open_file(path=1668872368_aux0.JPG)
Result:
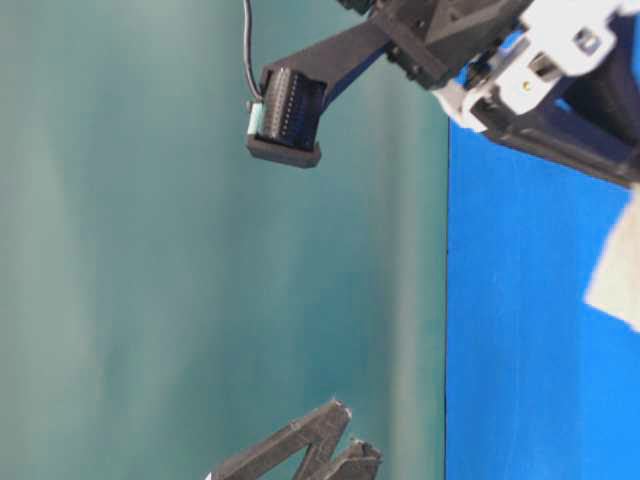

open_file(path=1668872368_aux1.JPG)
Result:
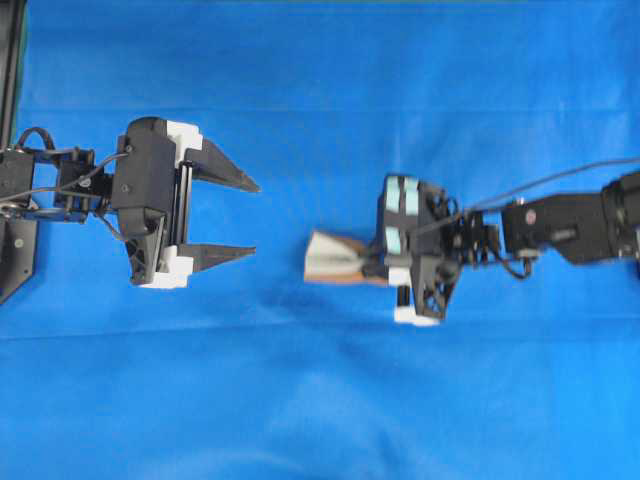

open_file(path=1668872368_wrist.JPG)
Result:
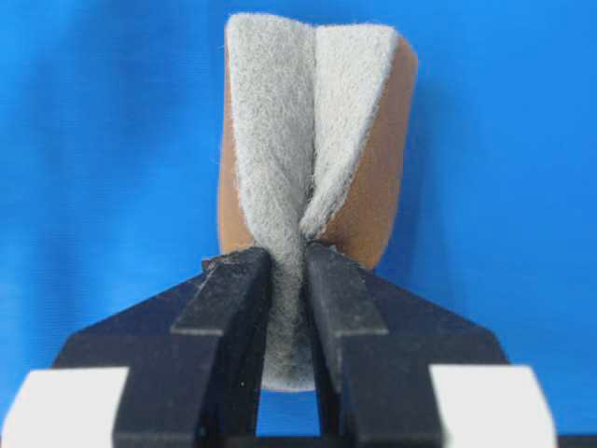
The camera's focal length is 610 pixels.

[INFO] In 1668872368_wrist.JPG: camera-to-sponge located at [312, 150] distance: 6.4 in
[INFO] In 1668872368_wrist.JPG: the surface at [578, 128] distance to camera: 7.2 in
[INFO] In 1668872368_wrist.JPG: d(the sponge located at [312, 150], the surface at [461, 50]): 2.5 in
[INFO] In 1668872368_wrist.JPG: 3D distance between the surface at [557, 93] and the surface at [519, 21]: 1.0 in
